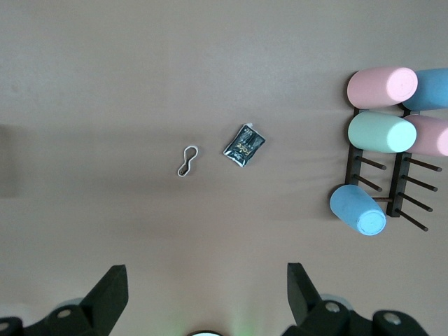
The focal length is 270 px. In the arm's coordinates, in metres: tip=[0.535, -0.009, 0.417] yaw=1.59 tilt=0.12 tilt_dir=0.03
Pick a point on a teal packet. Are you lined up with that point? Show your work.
Teal packet: pixel (248, 141)
Spot straight below the gripper: (218, 150)
Offset right in the image ≈ 0.060 m
Offset up in the image ≈ 0.021 m
Image right, in the arm's axes = (cos(yaw), sin(yaw)) = (cos(1.59), sin(1.59)) = (-0.019, 1.000)
Image up, in the arm's axes = (-sin(yaw), cos(yaw)) = (-1.000, -0.019)
Move = offset right × image right + offset up × image up = 0.060 × (-0.019, 1.000) + 0.021 × (-1.000, -0.019) = (-0.022, 0.060) m
Target = tip + move = (0.535, -0.009) + (-0.022, 0.060) = (0.513, 0.051) m
Length of the move = √((-0.022)² + 0.060²) = 0.064 m
Lined up (within 0.02 m)? 0.064 ≥ 0.02, so no
